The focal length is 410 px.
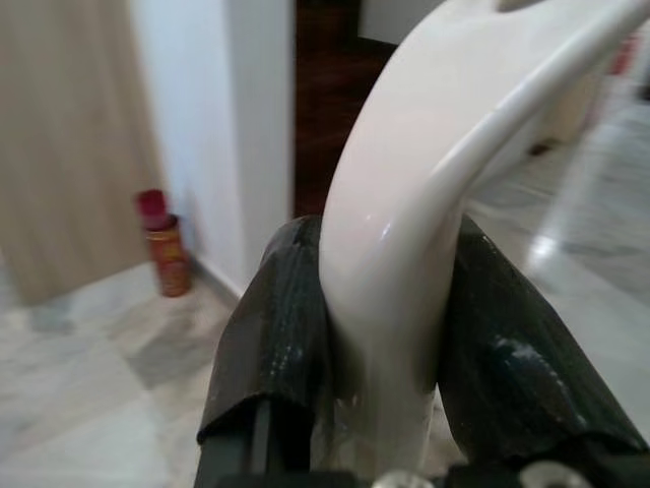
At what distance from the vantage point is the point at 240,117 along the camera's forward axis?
823mm

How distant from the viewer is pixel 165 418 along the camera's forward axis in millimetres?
881

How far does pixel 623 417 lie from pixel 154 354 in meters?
1.087

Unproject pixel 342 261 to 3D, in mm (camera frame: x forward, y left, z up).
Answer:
(59, -3, -4)

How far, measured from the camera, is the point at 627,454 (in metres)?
0.065

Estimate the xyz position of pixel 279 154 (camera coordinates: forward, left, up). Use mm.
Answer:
(912, 100, 184)

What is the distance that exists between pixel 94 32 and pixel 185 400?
0.857 meters

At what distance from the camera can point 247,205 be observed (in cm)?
92.3

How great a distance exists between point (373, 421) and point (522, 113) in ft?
0.192

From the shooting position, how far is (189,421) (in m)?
0.877

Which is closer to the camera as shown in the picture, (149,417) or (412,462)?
(412,462)

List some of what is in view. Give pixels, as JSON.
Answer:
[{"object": "curved cream dustpan handle", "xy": [406, 194]}]

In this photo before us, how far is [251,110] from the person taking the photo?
830mm

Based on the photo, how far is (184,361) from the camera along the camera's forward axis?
1.001 m

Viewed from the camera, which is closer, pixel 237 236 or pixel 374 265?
pixel 374 265

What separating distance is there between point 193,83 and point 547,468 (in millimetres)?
939

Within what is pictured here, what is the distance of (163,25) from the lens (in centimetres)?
87.8
